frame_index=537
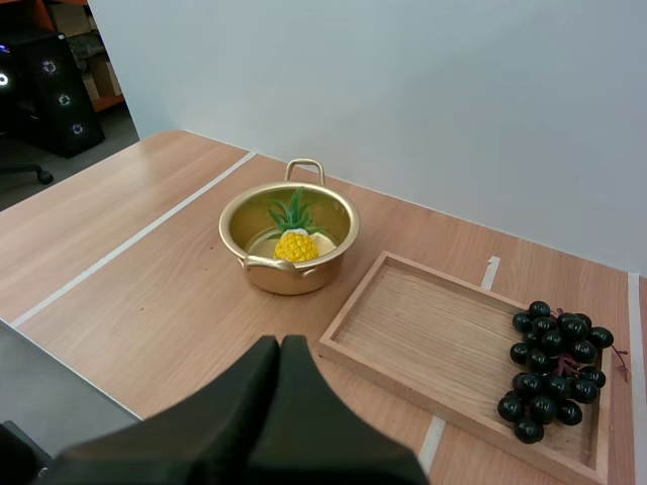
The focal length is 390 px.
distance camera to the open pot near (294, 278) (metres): 0.42
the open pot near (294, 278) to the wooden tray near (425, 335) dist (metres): 0.15
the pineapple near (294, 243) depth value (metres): 0.45
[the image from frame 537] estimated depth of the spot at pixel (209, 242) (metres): 0.54
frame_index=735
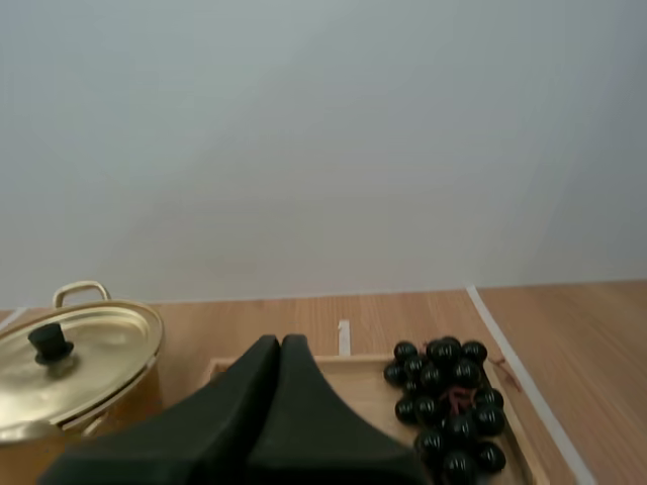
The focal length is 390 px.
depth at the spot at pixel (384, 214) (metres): 0.47
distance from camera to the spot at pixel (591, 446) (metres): 0.29
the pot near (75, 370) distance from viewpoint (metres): 0.30
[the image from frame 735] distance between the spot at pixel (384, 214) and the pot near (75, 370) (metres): 0.34
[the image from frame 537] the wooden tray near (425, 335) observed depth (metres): 0.42
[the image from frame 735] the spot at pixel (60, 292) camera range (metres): 0.40
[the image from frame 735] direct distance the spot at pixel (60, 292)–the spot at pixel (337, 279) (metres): 0.31
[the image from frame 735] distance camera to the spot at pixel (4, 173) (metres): 0.46
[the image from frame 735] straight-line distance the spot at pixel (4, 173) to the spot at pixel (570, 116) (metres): 0.65
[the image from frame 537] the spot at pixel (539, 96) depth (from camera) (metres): 0.44
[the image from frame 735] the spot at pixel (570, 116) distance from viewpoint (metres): 0.42
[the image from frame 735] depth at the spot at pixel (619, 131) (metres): 0.42
